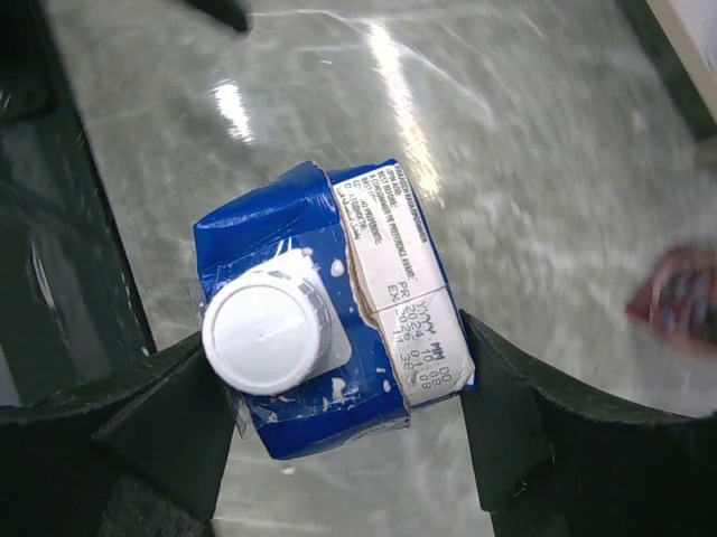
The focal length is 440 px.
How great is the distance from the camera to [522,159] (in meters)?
0.336

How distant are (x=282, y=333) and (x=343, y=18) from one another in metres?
0.324

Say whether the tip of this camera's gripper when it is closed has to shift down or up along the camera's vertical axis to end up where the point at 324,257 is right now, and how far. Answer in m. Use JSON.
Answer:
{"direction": "up", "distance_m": 0.021}

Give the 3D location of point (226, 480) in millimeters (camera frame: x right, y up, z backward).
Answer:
(-114, -175, -356)

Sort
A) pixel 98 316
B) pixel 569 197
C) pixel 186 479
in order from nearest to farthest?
pixel 186 479, pixel 569 197, pixel 98 316

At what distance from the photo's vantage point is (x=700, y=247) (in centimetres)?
32.9

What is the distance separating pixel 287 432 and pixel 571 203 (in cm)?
29.9

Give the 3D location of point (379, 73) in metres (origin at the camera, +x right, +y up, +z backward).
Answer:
(0.010, 0.150, -0.342)

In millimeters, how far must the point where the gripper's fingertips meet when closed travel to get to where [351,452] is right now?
238

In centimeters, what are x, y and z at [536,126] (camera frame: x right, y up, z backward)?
(12.9, 10.6, -33.5)

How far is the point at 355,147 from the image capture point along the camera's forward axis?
13.56 inches

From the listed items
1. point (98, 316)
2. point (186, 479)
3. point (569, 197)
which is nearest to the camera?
point (186, 479)

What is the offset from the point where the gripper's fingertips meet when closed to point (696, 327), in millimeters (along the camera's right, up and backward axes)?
(201, -18, -109)

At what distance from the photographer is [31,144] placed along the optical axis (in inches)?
14.10

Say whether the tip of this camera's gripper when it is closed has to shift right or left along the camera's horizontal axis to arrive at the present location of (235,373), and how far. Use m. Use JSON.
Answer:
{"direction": "left", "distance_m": 0.024}

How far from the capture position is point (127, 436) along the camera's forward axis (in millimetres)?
75

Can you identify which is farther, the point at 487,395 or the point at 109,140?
the point at 109,140

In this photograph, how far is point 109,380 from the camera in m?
0.087

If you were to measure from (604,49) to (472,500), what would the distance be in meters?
0.362

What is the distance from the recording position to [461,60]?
338 millimetres

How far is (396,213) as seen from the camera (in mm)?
114

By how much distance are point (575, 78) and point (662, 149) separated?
85 millimetres

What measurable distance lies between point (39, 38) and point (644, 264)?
51.3 cm

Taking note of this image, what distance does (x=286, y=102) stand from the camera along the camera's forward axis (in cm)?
34.7

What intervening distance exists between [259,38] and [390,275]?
1.024 ft

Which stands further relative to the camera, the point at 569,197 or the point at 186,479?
the point at 569,197

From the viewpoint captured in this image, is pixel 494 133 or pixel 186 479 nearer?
pixel 186 479
